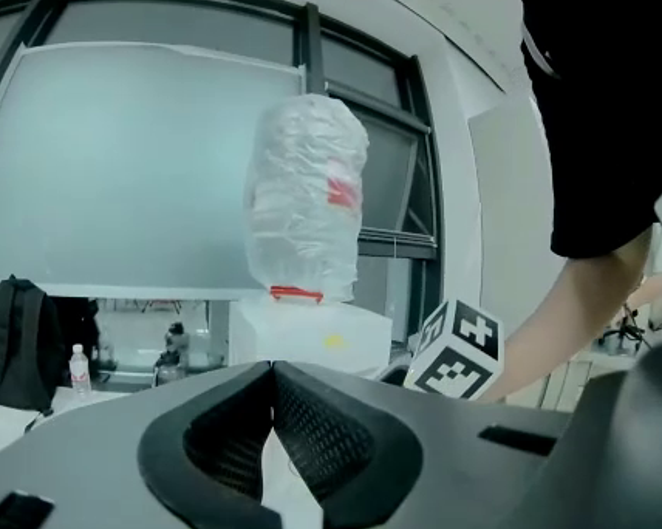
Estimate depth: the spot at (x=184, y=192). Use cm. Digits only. 70.8
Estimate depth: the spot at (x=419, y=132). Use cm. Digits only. 149.2
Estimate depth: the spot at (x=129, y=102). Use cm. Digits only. 54.2
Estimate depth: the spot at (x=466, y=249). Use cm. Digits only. 142.5
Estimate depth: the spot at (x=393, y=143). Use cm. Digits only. 146.8
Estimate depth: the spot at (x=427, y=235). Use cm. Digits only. 155.1
